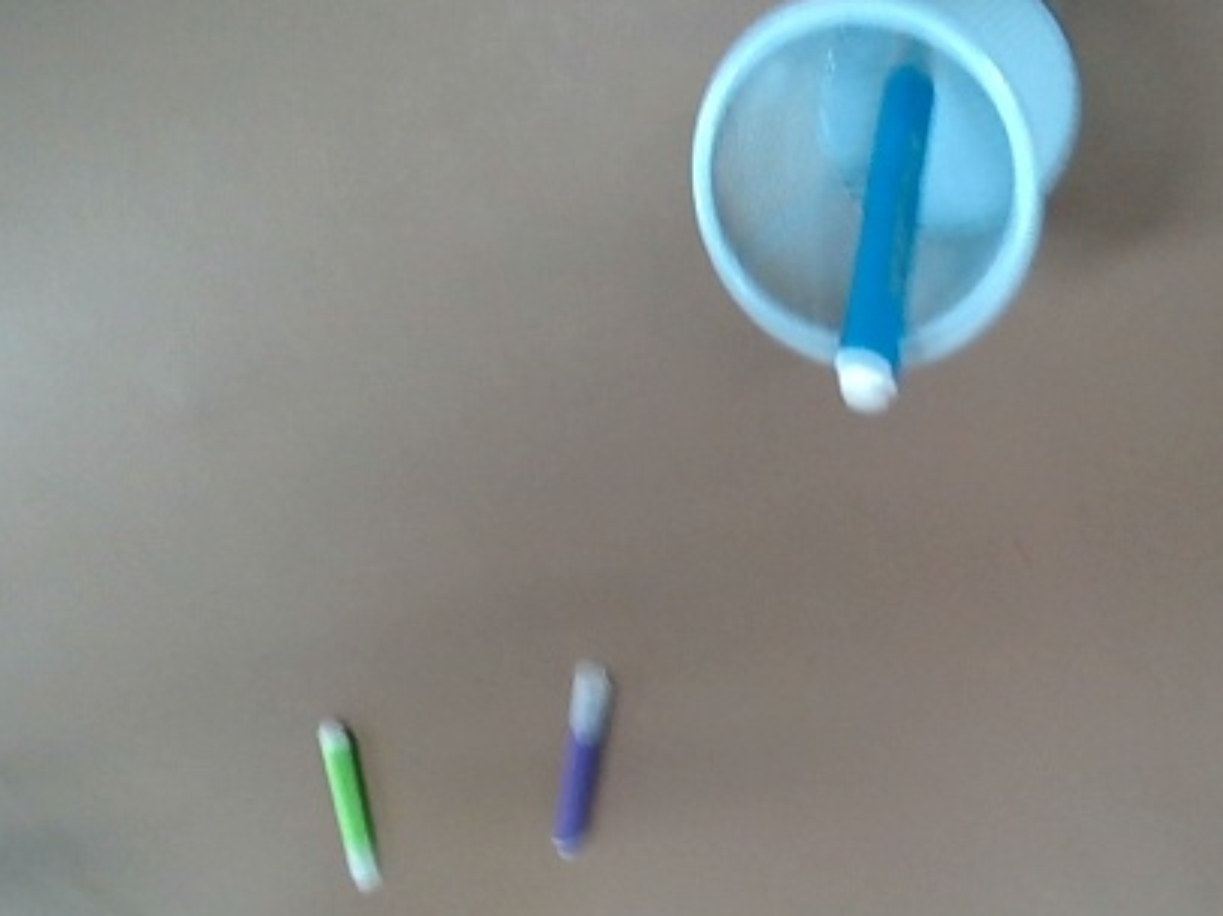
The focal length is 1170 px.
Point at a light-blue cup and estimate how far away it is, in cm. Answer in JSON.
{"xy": [787, 188], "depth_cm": 34.7}
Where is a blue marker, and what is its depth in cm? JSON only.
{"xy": [594, 691], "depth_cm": 57.1}
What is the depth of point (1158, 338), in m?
0.38
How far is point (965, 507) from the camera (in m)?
0.44
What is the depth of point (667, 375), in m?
0.46
